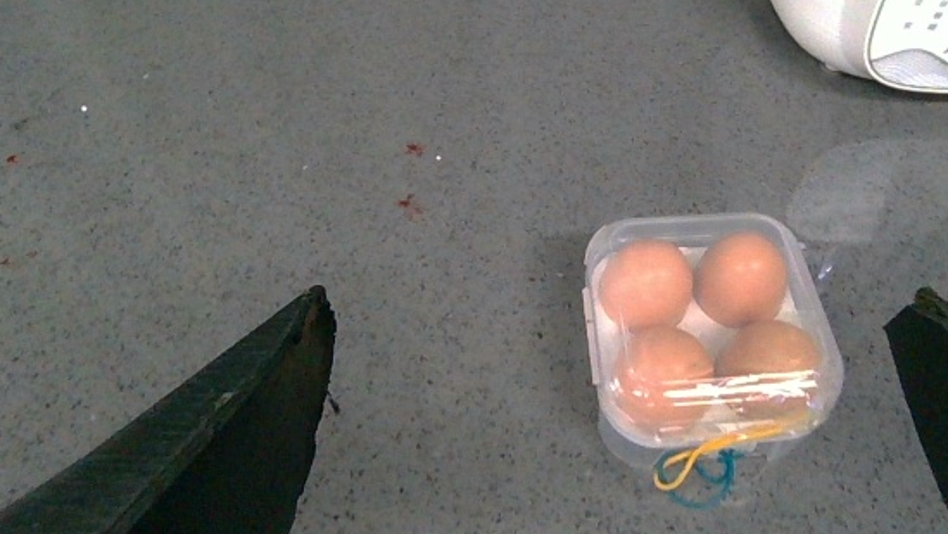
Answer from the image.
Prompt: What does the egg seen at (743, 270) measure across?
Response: ~4.0 centimeters.

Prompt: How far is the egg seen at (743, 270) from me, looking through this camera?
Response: ~30.6 centimeters.

